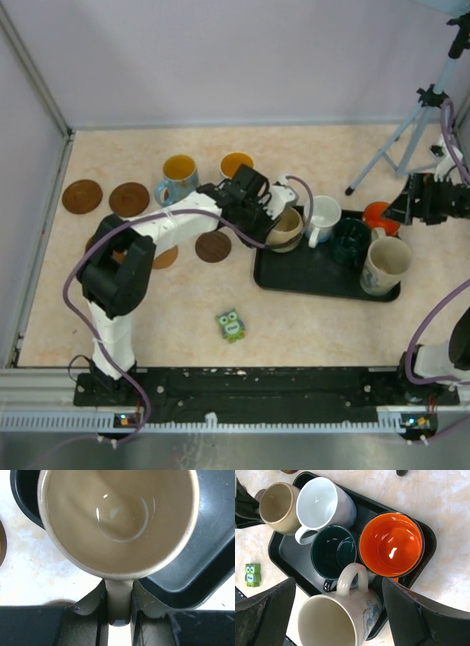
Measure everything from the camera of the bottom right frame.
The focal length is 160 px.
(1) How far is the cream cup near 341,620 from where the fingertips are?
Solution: About 0.128 m.
